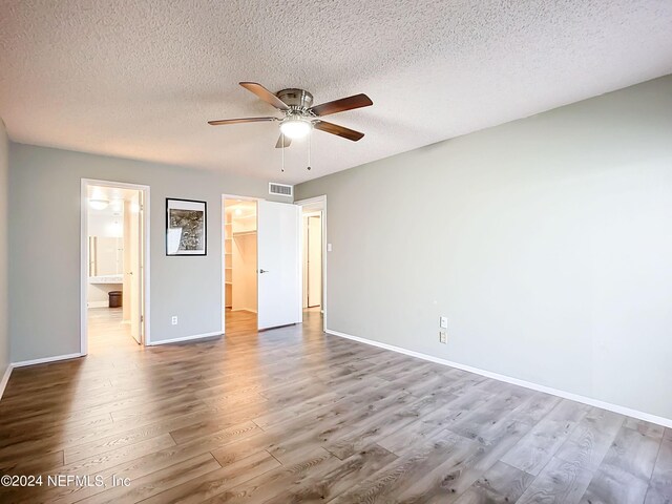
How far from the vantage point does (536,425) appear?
2.38m

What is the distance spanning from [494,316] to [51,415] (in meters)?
3.82

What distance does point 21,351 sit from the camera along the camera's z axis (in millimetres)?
3631

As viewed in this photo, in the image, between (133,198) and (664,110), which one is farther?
(133,198)

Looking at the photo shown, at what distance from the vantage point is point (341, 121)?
3070 millimetres

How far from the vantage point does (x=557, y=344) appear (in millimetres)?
2869

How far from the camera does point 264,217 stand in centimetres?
542

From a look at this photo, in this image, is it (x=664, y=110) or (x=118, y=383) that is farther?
(x=118, y=383)

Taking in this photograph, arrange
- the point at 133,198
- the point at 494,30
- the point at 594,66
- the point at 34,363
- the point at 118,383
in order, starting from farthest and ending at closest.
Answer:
the point at 133,198 > the point at 34,363 > the point at 118,383 > the point at 594,66 > the point at 494,30

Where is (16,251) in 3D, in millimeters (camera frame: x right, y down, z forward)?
(-3452, -6, 3602)

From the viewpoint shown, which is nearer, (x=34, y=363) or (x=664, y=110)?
(x=664, y=110)

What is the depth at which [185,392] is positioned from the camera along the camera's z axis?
116 inches

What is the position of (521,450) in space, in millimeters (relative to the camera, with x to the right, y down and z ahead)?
(1156, 1241, 2080)

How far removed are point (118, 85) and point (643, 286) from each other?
4104 mm

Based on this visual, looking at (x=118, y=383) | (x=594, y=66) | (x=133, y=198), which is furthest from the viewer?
(x=133, y=198)

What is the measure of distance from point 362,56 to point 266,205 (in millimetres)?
3627

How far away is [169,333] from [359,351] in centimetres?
263

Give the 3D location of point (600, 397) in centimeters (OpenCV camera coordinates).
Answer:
(210, 115, 265)

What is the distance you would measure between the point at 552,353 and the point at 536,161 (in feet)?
5.57

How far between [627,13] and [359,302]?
3.77m

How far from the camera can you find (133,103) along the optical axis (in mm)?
2676

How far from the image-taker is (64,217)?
387cm

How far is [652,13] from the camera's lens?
1.72 m
